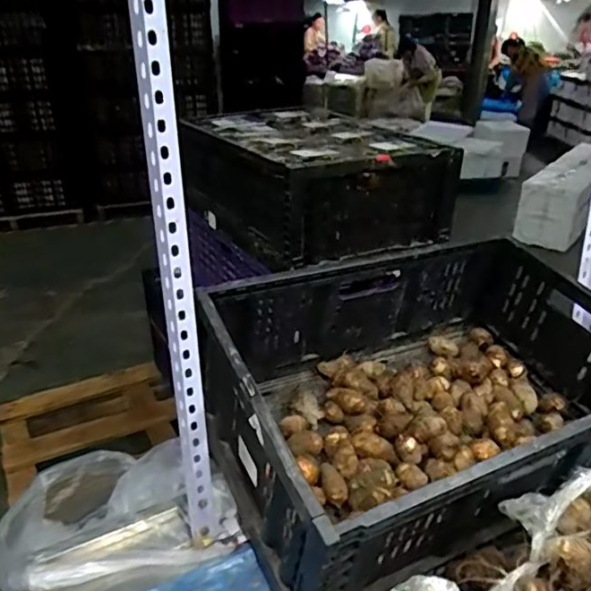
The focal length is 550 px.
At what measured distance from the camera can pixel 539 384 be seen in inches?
38.04

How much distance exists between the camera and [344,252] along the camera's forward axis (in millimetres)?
1095

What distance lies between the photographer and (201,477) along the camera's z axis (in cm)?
71.2

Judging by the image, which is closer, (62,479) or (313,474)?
(313,474)

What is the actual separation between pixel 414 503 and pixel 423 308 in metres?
0.515

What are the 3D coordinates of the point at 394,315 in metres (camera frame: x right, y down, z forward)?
(0.176, 0.036, 0.986)

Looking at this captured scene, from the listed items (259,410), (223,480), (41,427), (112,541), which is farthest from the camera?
(41,427)

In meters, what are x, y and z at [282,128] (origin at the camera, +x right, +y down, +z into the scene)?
(-0.030, -0.388, 1.290)

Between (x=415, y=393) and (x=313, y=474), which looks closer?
(x=313, y=474)

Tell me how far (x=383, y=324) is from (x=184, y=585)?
52.1 centimetres

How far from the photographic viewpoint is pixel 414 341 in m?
1.047

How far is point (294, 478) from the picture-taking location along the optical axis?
0.545 metres

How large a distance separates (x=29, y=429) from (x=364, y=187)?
1.983 metres

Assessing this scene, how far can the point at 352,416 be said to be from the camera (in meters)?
0.860

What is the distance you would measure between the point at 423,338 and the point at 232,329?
15.79 inches

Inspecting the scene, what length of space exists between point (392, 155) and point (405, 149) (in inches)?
2.09

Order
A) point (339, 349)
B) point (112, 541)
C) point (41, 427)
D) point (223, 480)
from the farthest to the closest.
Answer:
point (41, 427), point (339, 349), point (223, 480), point (112, 541)

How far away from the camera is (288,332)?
0.878 metres

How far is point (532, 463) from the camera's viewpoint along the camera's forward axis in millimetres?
621

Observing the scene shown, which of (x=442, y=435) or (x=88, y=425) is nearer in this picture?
(x=442, y=435)

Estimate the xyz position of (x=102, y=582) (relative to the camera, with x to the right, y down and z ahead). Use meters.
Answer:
(-0.243, 0.362, 0.699)

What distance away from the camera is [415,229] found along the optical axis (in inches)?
44.75

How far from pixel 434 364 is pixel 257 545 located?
43.7 centimetres
